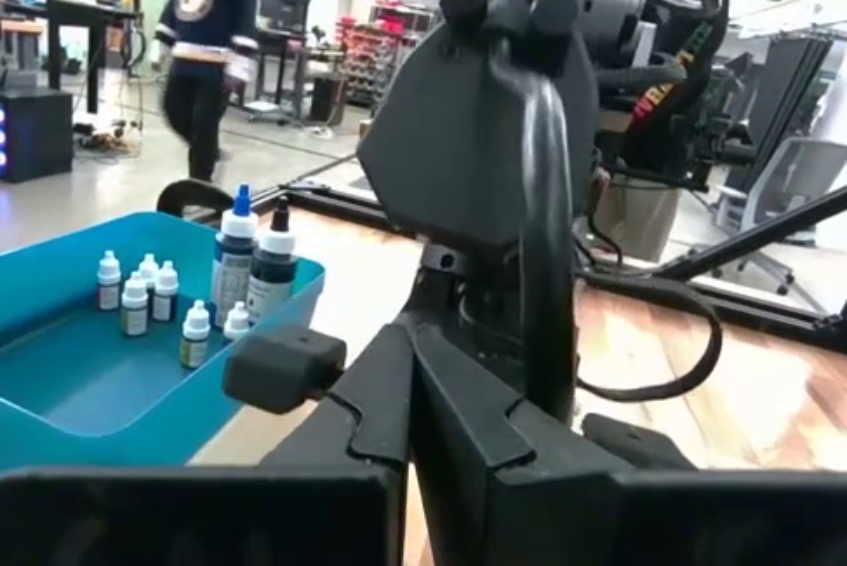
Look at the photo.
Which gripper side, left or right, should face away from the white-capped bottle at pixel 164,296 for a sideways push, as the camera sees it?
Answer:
Right.
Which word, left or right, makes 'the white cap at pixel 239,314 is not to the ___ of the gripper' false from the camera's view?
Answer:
Left.
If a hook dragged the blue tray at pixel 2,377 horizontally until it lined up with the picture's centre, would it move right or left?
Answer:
Right.
